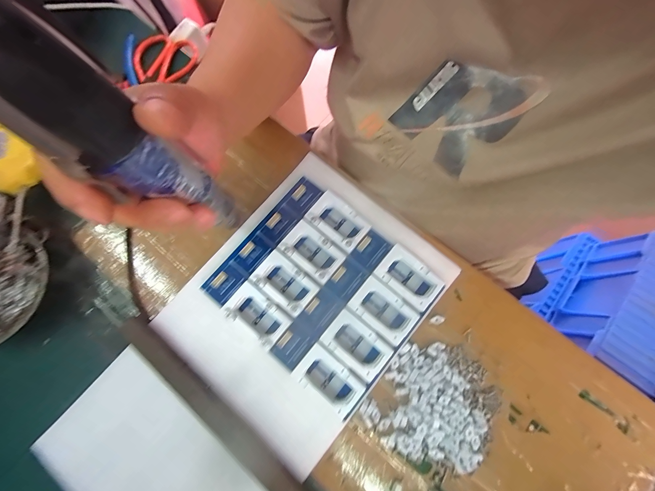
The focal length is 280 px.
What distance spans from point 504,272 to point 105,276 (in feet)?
1.691

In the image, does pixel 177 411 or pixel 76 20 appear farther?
pixel 76 20

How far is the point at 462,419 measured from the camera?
10.22 inches

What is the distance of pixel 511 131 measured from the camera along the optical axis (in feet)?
0.698

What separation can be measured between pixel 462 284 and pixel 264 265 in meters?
0.209

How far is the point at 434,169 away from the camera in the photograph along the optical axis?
0.257m

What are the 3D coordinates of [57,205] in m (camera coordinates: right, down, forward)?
(-0.325, -0.048, 0.337)

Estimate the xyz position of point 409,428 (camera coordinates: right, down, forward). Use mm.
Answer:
(77, 172, 262)

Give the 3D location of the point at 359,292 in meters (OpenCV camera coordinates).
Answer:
(0.031, 0.046, 0.271)

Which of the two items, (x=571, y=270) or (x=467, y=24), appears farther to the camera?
(x=571, y=270)

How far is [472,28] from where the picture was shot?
0.623ft

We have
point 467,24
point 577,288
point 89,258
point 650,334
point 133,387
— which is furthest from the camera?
point 577,288

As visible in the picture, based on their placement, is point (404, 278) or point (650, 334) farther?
point (650, 334)

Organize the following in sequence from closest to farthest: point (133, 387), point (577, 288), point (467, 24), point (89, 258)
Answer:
point (467, 24) < point (133, 387) < point (89, 258) < point (577, 288)

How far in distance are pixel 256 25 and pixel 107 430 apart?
0.414m

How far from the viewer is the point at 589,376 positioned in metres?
0.277

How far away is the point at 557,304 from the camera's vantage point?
0.722 metres

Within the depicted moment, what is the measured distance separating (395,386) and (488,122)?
0.251 m

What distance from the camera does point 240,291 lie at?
10.81 inches

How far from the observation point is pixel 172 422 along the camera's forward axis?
280 millimetres

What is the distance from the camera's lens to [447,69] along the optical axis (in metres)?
0.222

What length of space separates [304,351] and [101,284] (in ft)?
0.774

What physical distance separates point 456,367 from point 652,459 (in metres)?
0.195
